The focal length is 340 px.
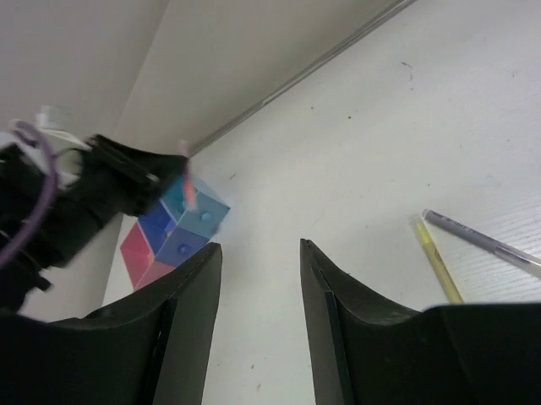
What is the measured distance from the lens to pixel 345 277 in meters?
0.10

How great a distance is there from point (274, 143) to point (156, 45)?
0.966ft

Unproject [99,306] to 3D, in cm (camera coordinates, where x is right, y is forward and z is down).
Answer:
(-46.6, 89.5, 27.4)

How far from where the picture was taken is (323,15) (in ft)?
1.94

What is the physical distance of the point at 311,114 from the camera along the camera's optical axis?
580 mm

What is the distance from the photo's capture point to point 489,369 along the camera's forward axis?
1.17 inches

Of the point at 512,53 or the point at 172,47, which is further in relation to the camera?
the point at 172,47

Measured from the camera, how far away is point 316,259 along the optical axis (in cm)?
11.6

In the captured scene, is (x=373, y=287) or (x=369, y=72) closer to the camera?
(x=373, y=287)

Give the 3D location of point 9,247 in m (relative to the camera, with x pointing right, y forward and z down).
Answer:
(-0.223, 0.281, 0.036)

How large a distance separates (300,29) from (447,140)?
0.37 metres

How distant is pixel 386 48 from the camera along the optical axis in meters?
0.52

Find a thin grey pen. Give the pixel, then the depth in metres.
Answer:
[486,245], 0.312 metres

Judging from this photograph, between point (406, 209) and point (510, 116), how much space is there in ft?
0.48

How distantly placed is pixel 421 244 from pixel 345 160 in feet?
0.57

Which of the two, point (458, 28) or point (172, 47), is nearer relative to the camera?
point (458, 28)

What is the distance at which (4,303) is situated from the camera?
0.29 meters

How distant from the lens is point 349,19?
0.60 m
